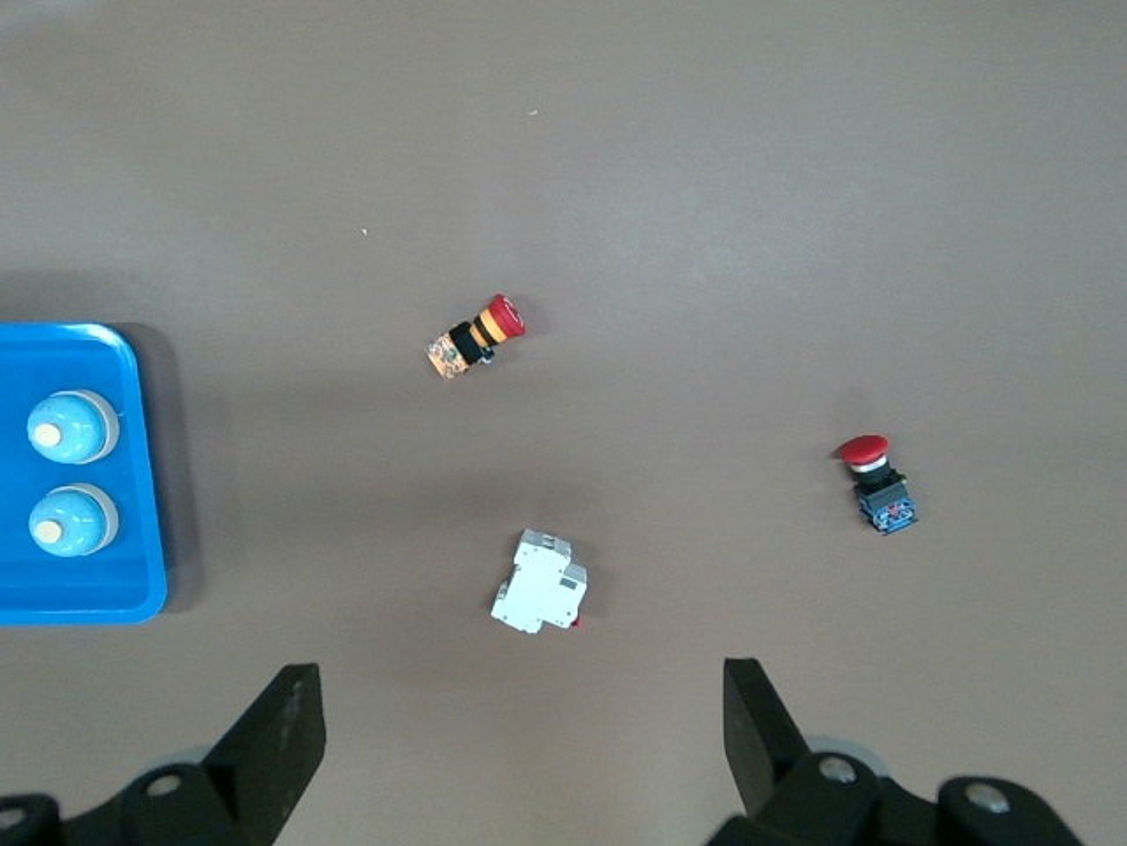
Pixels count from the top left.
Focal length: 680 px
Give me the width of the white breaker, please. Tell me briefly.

Around 6.1 cm across.

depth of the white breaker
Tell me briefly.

Depth: 57.4 cm.

